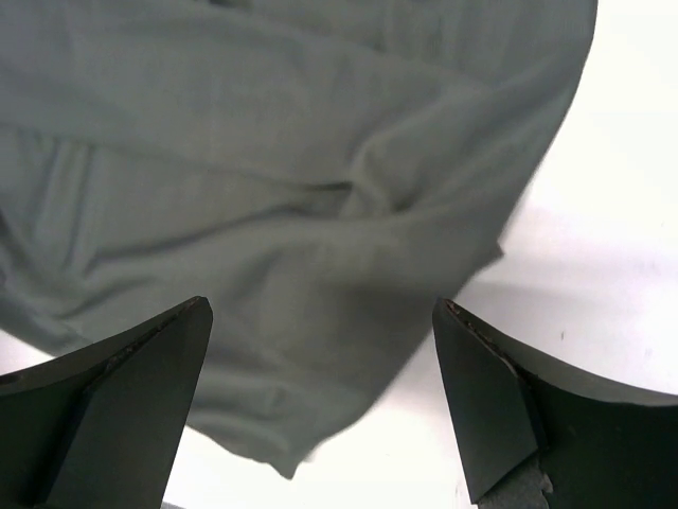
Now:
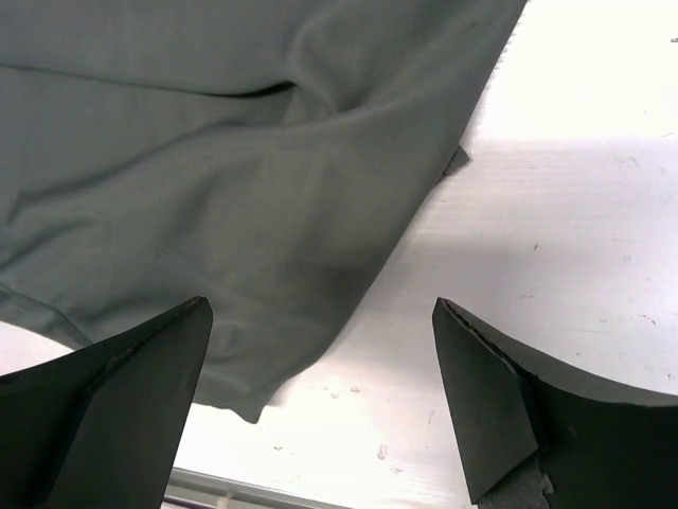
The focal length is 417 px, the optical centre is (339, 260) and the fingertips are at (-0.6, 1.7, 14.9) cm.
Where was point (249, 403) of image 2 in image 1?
[286, 459]
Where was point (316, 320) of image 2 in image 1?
[354, 387]
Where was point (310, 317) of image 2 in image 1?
[350, 384]
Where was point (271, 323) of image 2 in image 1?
[314, 387]
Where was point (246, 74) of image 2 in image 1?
[312, 171]
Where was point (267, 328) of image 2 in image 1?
[310, 391]
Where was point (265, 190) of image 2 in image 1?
[319, 269]
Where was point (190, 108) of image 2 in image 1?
[259, 194]
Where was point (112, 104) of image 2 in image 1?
[190, 184]
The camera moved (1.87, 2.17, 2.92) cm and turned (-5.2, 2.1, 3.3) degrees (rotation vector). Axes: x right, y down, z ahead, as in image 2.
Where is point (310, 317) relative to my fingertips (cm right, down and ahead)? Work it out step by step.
In image 1: (350, 384)
Lens distortion: small
Corrected for the turn = (350, 384) rotated by (5.2, -2.1, -3.3) degrees = (341, 343)
Disparity in x = 341 − 310 = 31 px
Pixels from centre = 341 − 339 = 2 px
Depth = (focal length × move right − pixels from centre × move ahead) / disparity = (417 × 1.87 − 2 × 2.92) / 31 = (779.79 − 5.84) / 31 = 773.95 / 31 = 25.0 cm
Right of the camera = (x − centre x) × depth / focal length = (310 − 339) × 25.0 / 417 = -1.7 cm
Down from the camera = (y − centre y) × depth / focal length = (317 − 260) × 25.0 / 417 = 3.4 cm
Offset = (right, down, depth) − fingertips = (-1.7, 3.4, 25.0) − (-0.6, 1.7, 14.9) = (-1.1, 1.7, 10.1) cm
Between the fingers? no
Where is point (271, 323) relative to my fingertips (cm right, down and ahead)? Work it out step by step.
In image 1: (314, 387)
Lens distortion: small
Corrected for the turn = (314, 387) rotated by (5.2, -2.1, -3.3) degrees = (306, 349)
Disparity in x = 306 − 271 = 35 px
Pixels from centre = 306 − 339 = -33 px
Depth = (focal length × move right − pixels from centre × move ahead) / disparity = (417 × 1.87 − (-33) × 2.92) / 35 = (779.79 − (-96.36)) / 35 = 876.15 / 35 = 25.0 cm
Right of the camera = (x − centre x) × depth / focal length = (271 − 339) × 25.0 / 417 = -4.1 cm
Down from the camera = (y − centre y) × depth / focal length = (323 − 260) × 25.0 / 417 = 3.8 cm
Offset = (right, down, depth) − fingertips = (-4.1, 3.8, 25.0) − (-0.6, 1.7, 14.9) = (-3.5, 2.1, 10.1) cm
Between the fingers? no
